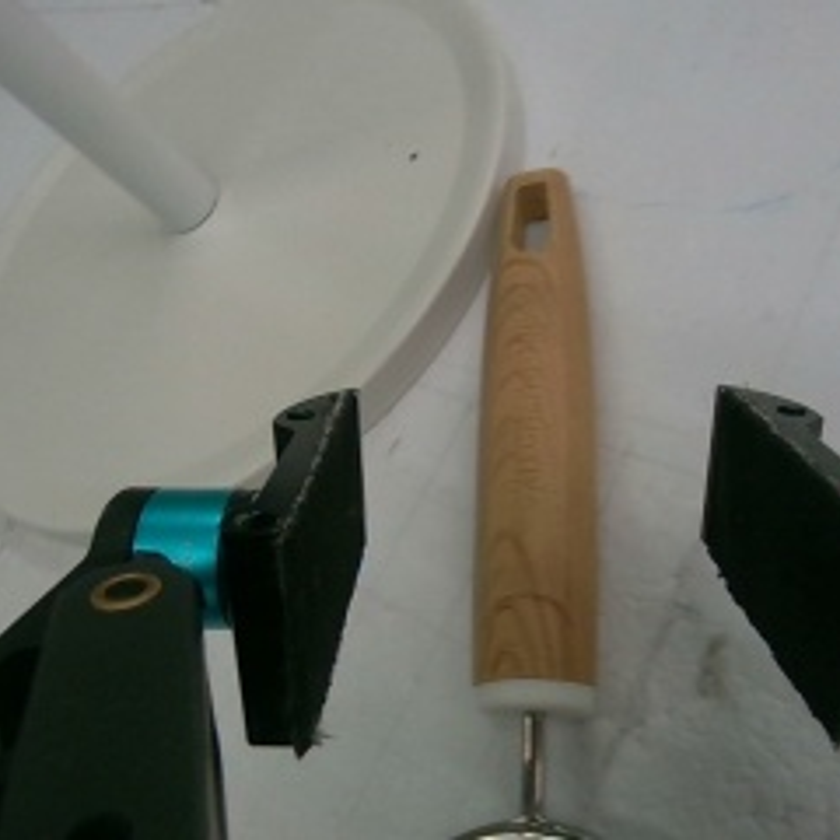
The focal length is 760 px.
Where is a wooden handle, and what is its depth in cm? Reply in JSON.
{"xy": [537, 439], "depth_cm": 14.9}
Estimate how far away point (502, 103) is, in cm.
19.4
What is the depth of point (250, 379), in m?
0.187
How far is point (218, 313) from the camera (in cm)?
20.4
